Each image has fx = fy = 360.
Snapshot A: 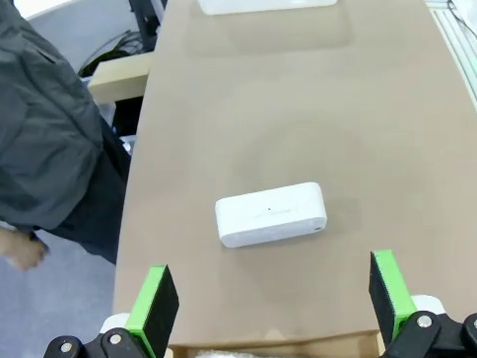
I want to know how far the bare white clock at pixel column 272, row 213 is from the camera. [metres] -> 0.426
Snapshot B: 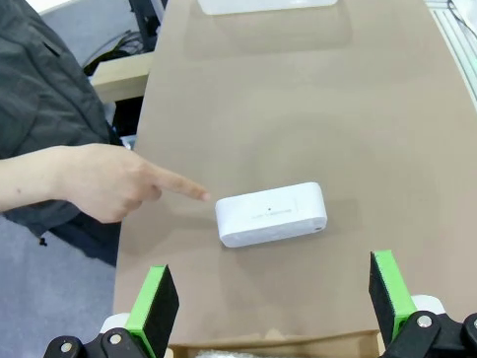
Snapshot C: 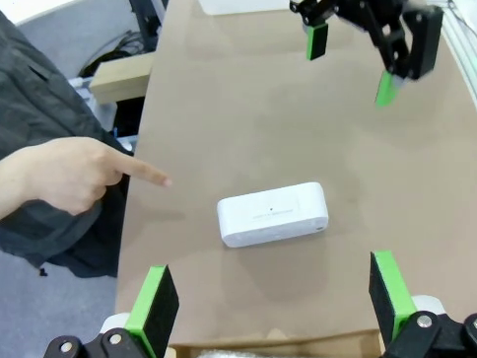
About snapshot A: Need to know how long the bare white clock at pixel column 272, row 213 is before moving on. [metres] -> 0.131
